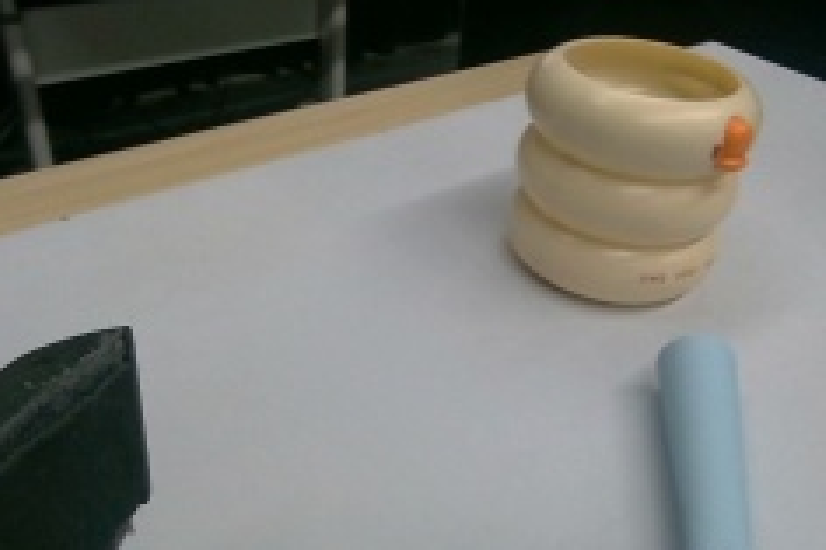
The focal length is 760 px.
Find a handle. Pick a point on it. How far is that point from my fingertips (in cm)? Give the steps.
Where the fingertips would meet: pixel (512, 355), depth ~ 11.4 cm
Handle: pixel (698, 359), depth ~ 28.7 cm
Forward = object depth - fingertip depth = 28.7 - 11.4 = 17.3 cm
Right of the fingertips ~ 8.5 cm
Down from the fingertips ~ 1.3 cm
Straight-line distance = sqrt(forward**2 + right**2 + down**2) = sqrt(17.3**2 + 8.5**2 + 1.3**2) = 19.3 cm
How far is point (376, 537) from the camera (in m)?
0.241
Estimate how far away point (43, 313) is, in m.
0.312
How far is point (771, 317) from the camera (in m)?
0.365
